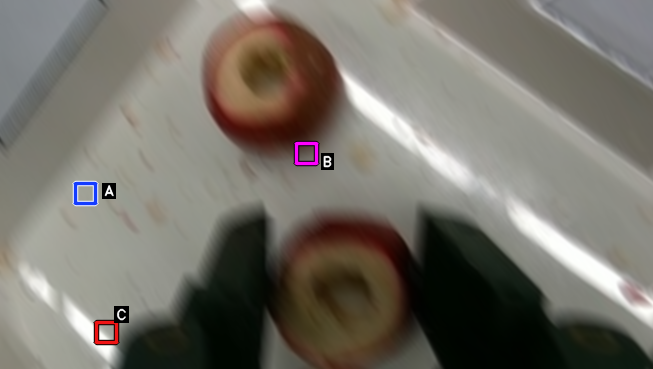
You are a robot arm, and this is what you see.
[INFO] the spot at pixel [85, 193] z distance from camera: 132 mm.
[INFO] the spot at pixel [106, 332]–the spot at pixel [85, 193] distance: 37 mm.
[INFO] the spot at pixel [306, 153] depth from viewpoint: 121 mm.
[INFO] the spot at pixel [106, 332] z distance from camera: 126 mm.
